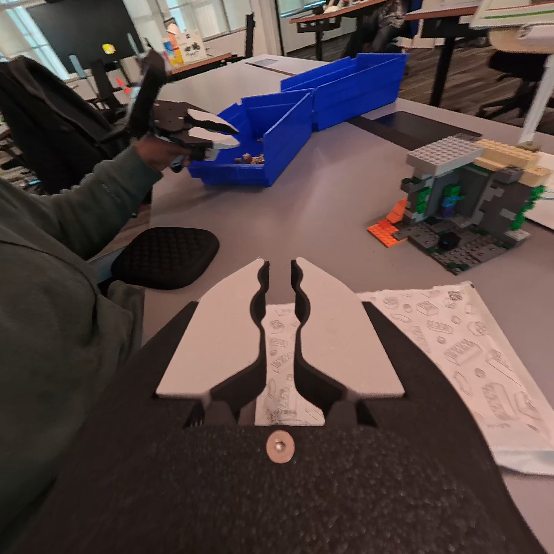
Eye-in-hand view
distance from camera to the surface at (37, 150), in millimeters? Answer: Close to 1004 millimeters.
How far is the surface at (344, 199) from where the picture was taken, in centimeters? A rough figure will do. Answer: Depth: 43 centimeters.
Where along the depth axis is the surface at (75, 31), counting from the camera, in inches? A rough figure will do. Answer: It's about 149 inches away.
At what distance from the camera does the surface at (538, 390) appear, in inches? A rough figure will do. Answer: Close to 7 inches.
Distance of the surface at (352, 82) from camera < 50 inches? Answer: yes
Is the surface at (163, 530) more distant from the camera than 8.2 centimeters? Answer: no
